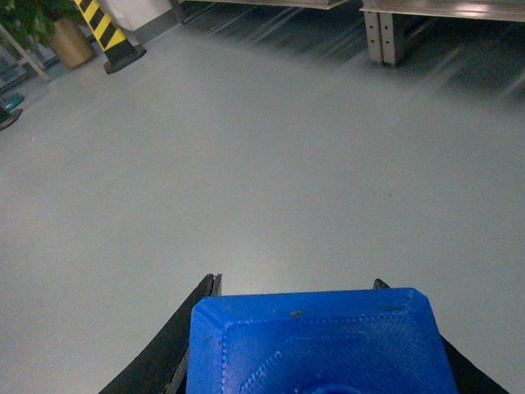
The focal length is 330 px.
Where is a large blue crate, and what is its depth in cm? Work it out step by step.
Pixel: (367, 341)
Opposite edges: (190, 341), (440, 341)
Span in the image = 440 − 190 = 250 px
Physical span ≈ 4.7 cm
Distance from the camera = focal length × physical span ÷ span in the image = 330 × 4.7 ÷ 250 = 6.2 cm
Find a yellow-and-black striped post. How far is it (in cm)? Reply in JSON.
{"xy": [110, 40], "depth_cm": 255.0}
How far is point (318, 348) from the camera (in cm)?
6.1
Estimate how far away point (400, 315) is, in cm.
6.5
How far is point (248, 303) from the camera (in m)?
0.067
